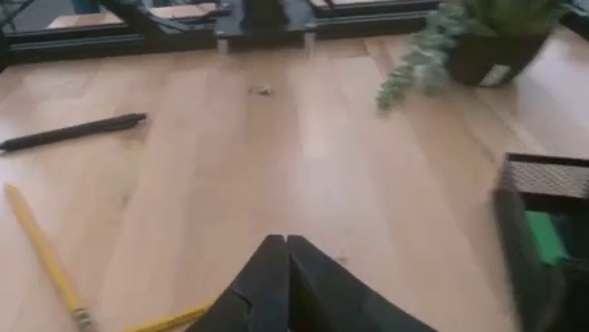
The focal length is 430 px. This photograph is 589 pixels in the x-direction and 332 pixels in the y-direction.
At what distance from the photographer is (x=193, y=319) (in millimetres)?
238

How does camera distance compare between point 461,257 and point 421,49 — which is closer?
point 461,257

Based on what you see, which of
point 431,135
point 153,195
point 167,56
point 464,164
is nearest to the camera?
point 153,195

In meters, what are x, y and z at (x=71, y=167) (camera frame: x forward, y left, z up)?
(0.355, 0.193, -0.001)

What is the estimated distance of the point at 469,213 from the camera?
1.008ft

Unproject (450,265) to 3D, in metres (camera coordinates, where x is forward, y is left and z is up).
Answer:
(0.271, -0.094, -0.060)

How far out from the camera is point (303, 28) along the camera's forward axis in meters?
0.538

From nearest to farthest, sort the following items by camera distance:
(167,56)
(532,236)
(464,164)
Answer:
1. (532,236)
2. (464,164)
3. (167,56)

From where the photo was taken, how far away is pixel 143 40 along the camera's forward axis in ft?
1.777

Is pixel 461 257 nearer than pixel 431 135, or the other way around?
pixel 461 257

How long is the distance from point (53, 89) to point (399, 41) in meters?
0.415

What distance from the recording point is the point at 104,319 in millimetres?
236

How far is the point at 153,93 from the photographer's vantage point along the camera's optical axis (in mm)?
461

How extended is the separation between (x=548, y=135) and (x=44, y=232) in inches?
15.94

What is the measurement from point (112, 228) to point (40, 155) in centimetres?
13.7

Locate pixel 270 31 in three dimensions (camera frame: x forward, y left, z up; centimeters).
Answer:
(53.5, 3.1, 16.3)

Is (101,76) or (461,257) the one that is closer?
(461,257)

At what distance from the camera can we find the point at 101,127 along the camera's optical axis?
0.398 meters

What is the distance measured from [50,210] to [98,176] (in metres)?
0.048

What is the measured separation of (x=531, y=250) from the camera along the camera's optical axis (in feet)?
0.786

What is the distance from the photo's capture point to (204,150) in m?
0.373

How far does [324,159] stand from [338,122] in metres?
0.059

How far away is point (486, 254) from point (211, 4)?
53.3cm
